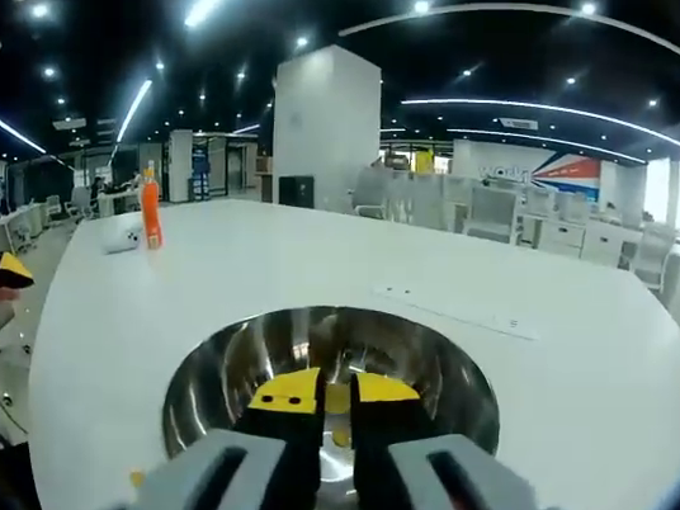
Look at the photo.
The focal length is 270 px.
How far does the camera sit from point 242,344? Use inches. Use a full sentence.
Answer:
The estimated depth of point 242,344 from the camera is 7.7 inches.
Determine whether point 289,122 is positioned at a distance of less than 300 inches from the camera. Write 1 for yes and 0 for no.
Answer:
1
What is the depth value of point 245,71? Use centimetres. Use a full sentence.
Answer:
In camera coordinates, point 245,71 has a depth of 330.9 centimetres.
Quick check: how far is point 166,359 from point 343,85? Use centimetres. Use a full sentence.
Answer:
Point 166,359 and point 343,85 sit about 330.4 centimetres from each other.
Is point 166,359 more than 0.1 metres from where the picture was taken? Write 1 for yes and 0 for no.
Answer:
1
